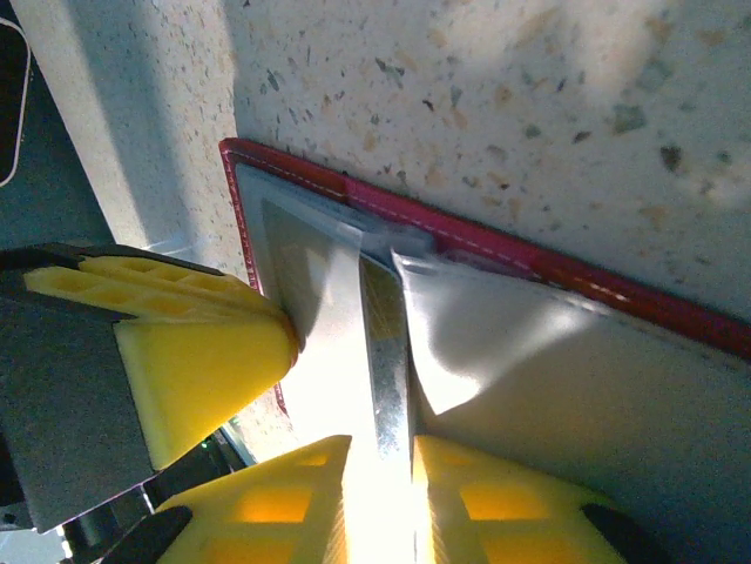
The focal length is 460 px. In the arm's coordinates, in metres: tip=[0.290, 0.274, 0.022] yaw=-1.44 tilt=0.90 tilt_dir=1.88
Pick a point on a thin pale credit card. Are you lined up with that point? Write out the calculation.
Thin pale credit card: at (390, 354)
Going straight down, the gripper lands at: (411, 438)
Offset right in the picture: about -0.007 m
Offset up in the picture: about 0.019 m
Picture right, in the arm's axes = (cos(yaw), sin(yaw)) = (cos(-1.44), sin(-1.44)) = (0.130, -0.991)
Picture up, in the arm's axes = (-sin(yaw), cos(yaw)) = (0.991, 0.130)
Move = offset right * picture right + offset up * picture up = -0.007 * (0.130, -0.991) + 0.019 * (0.991, 0.130) = (0.018, 0.009) m
Goal = tip + move = (0.290, 0.274) + (0.018, 0.009) = (0.308, 0.283) m
Distance to move = sqrt(0.018^2 + 0.009^2) = 0.02012 m
Lined up (within 0.02 m)? 0.02012 >= 0.02, so no
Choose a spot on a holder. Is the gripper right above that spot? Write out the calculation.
Holder: at (610, 288)
Going straight down, the gripper lands at: (411, 438)
Offset right in the picture: about 0.028 m
Offset up in the picture: about 0.050 m
Picture right, in the arm's axes = (cos(yaw), sin(yaw)) = (cos(-1.44), sin(-1.44)) = (0.130, -0.991)
Picture up, in the arm's axes = (-sin(yaw), cos(yaw)) = (0.991, 0.130)
Move = offset right * picture right + offset up * picture up = 0.028 * (0.130, -0.991) + 0.050 * (0.991, 0.130) = (0.053, -0.021) m
Goal = tip + move = (0.290, 0.274) + (0.053, -0.021) = (0.343, 0.253) m
Distance to move = sqrt(0.053^2 + (-0.021)^2) = 0.057 m
Lined up (within 0.02 m)? 0.057 >= 0.02, so no
